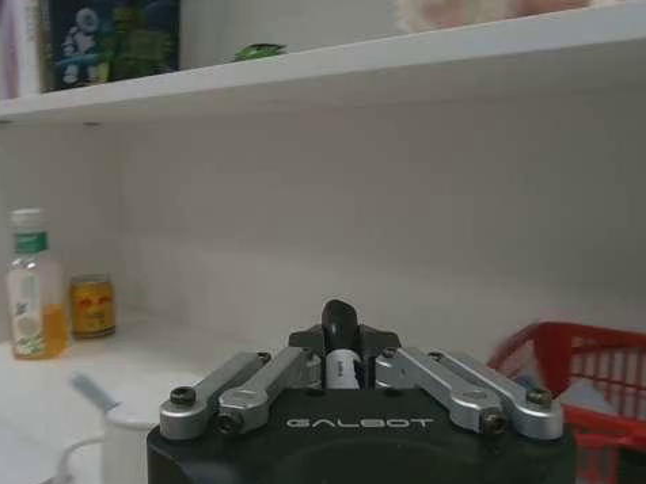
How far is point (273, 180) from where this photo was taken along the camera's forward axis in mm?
706

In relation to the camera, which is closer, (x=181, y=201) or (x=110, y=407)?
(x=110, y=407)

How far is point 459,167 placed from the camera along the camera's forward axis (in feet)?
1.804

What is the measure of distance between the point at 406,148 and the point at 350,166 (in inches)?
3.01

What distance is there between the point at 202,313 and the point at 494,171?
0.511 m

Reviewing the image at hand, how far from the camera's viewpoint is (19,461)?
1.531ft

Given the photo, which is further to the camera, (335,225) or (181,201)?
(181,201)

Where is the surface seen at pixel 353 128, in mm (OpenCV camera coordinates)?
(36, -134, 619)

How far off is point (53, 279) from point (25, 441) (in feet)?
0.910

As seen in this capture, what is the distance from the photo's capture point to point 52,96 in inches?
22.09

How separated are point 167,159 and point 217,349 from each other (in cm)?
31.0

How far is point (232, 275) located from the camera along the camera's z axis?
0.784 metres

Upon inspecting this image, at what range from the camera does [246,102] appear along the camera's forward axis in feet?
1.743

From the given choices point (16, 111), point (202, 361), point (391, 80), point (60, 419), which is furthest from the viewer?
point (202, 361)

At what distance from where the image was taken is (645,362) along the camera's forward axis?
1.527ft

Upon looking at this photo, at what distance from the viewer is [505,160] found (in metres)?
0.520

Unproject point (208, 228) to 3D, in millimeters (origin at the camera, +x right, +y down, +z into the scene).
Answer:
(-173, -21, 800)
